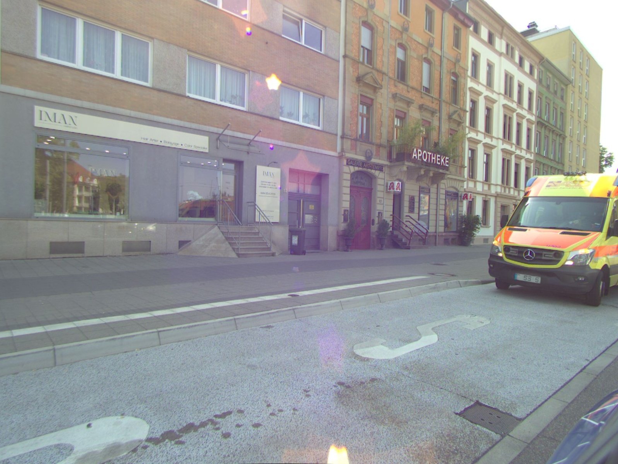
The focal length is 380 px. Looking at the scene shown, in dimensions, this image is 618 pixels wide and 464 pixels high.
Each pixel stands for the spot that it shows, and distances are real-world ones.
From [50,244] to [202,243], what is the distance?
180 inches

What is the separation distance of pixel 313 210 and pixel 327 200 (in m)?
0.83

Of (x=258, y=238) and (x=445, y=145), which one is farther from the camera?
(x=445, y=145)

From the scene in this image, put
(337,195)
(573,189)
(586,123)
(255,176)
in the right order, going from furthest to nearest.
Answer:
(586,123) > (337,195) > (255,176) > (573,189)

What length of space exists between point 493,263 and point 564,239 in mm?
1379

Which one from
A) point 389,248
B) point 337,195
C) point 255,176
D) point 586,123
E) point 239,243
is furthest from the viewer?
point 586,123

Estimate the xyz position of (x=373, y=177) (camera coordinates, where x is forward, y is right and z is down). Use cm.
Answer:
(2077, 343, -283)

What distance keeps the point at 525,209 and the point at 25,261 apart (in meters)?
12.8

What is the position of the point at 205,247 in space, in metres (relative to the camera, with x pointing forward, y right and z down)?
(13.11, -3.60, 0.52)

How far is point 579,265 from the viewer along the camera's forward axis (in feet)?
24.5

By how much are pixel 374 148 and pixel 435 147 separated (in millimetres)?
4712

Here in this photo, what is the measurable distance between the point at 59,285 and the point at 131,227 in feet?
18.0

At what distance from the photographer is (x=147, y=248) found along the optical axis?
12.5m

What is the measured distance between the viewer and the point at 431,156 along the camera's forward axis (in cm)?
2240

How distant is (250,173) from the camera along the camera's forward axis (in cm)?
1521

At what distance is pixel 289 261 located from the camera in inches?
484

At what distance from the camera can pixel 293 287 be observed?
7.19 metres

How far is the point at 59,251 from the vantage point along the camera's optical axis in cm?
1073

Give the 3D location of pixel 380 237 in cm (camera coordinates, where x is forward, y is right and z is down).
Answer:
(2088, 380, 31)

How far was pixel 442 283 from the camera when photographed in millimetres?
8399

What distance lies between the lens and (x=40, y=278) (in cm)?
742

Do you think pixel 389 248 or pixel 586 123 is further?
pixel 586 123

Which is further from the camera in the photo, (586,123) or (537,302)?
(586,123)
